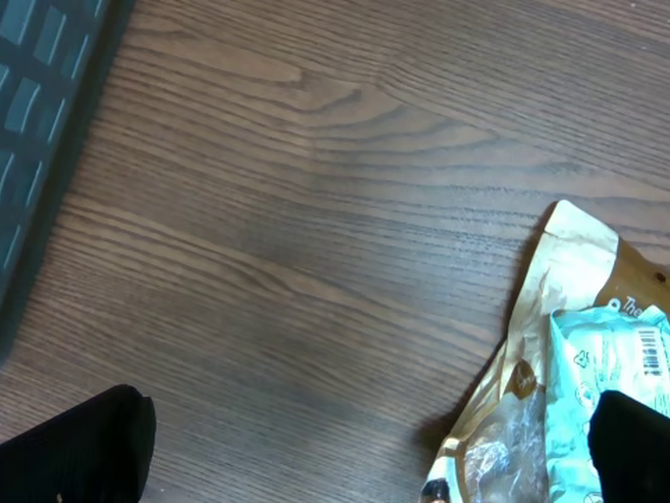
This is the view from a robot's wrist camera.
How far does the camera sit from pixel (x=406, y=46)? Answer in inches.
11.4 inches

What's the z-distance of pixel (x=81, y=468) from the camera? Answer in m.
0.079 meters

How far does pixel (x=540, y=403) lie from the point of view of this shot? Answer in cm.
24.9 centimeters

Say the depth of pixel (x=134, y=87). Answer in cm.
30.3 centimeters

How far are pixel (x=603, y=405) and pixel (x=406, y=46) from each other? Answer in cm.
25.9 centimeters

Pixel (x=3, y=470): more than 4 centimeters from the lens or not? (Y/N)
Y

